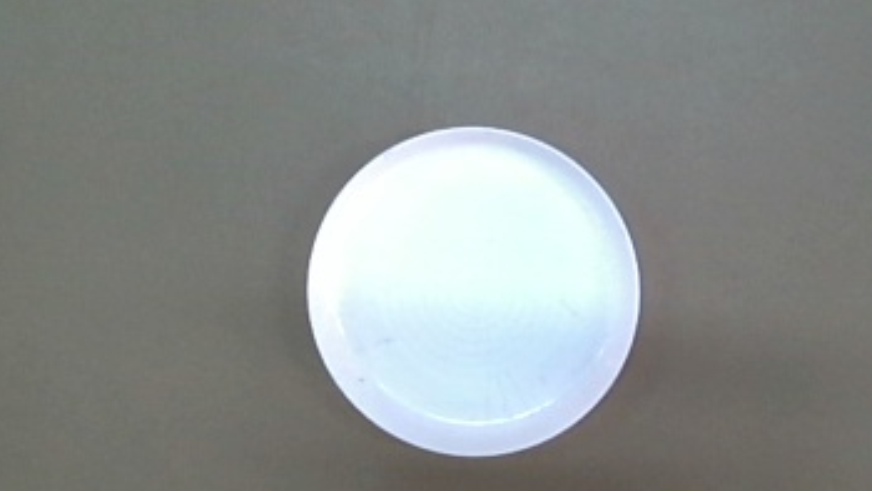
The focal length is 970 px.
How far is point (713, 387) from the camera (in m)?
0.56
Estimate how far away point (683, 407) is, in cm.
56.1
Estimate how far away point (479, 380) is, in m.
0.55
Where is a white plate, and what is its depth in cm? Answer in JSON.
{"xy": [472, 262], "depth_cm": 54.2}
